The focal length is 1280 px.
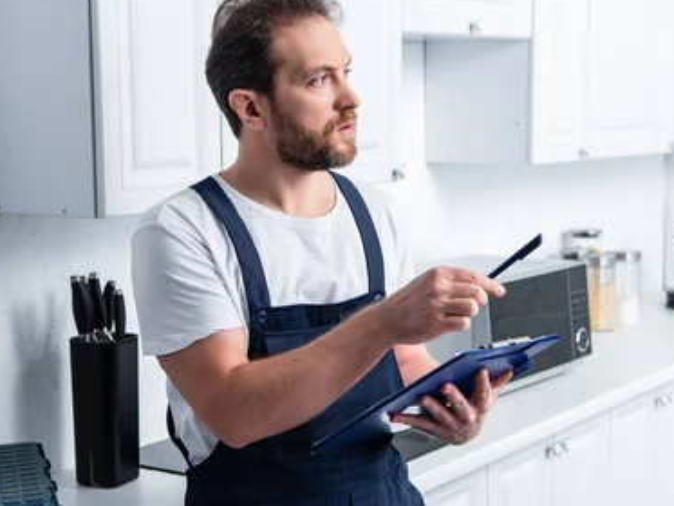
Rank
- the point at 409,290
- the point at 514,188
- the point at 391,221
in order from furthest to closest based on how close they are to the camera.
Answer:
the point at 514,188 → the point at 391,221 → the point at 409,290

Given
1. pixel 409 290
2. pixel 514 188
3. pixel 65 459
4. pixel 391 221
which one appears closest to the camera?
pixel 409 290

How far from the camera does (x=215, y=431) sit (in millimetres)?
1814

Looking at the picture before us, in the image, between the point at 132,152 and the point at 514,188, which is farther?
the point at 514,188

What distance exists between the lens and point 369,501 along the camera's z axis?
77.9 inches

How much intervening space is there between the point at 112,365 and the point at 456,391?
724 mm

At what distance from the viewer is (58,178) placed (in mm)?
2152

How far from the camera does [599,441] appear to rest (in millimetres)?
3058

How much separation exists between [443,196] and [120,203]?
1.56 metres

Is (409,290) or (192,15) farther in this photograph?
(192,15)

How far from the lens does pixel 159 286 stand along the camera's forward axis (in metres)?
1.84

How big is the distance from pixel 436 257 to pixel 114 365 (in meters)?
1.41

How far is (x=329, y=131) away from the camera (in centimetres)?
196

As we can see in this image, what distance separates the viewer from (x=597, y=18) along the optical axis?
11.5 ft

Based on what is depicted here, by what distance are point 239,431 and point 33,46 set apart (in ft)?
2.62

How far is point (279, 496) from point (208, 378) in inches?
9.4

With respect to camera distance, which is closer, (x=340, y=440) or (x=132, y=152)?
(x=340, y=440)

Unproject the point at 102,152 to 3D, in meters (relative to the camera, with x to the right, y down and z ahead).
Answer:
(-0.38, -0.16, 2.09)

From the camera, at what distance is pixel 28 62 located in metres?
2.17

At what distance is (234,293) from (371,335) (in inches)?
10.6

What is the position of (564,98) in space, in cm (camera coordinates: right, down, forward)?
(60, -41, 340)

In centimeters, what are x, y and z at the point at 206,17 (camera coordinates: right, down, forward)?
(-23, -42, 226)

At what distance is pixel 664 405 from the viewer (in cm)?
333
